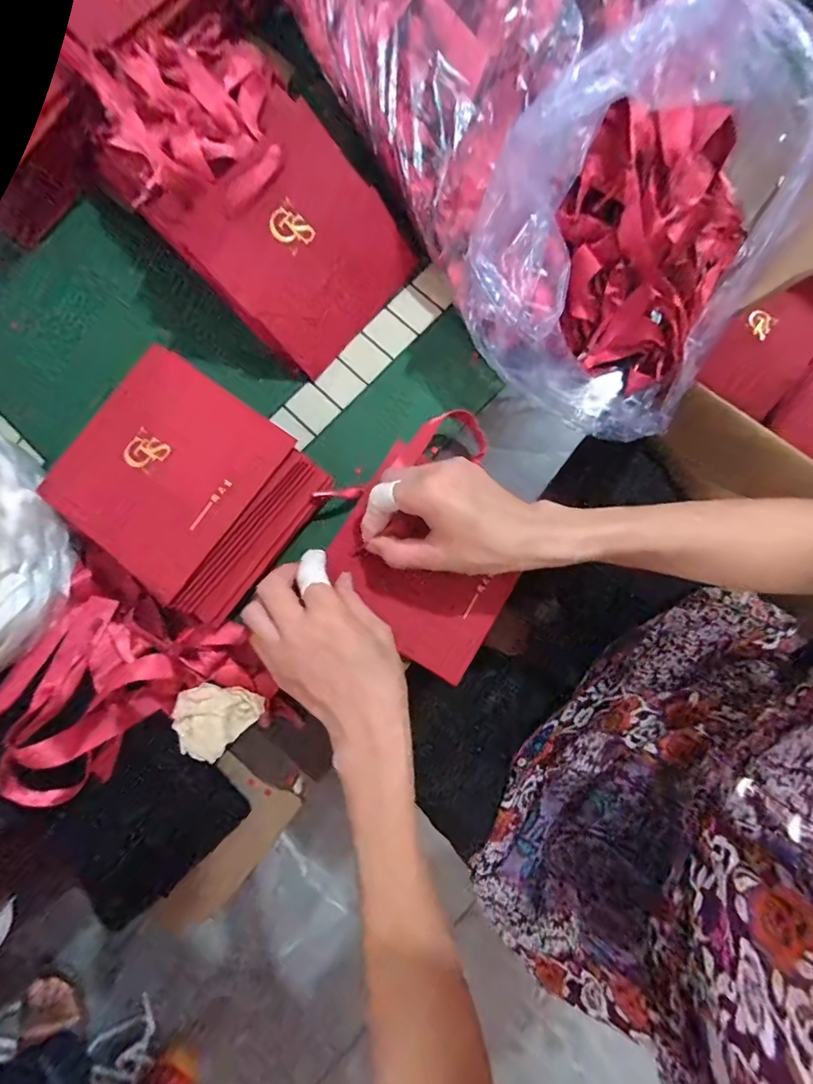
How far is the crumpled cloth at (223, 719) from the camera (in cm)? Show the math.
Edge pixels: (171, 714), (263, 714)
True size ~ 6.9 cm
Size in pixels = 263 - 171 = 92 px
Focal length ~ 500 px
Distance = focal length * true size / size in pixels = 500 * 6.9 / 92 = 37.5 cm
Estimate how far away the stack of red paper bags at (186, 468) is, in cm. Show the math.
Edge pixels: (95, 413), (275, 561)
True size ~ 17.6 cm
Size in pixels = sqrt((275 - 95)**2 + (561 - 413)**2) = 233 px
Distance = focal length * true size / size in pixels = 500 * 17.6 / 233 = 37.8 cm
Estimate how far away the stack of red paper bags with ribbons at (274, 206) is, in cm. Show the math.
Edge pixels: (111, 47), (377, 313)
True size ~ 30.4 cm
Size in pixels = sqrt((377 - 111)**2 + (313 - 47)**2) = 376 px
Distance = focal length * true size / size in pixels = 500 * 30.4 / 376 = 40.4 cm
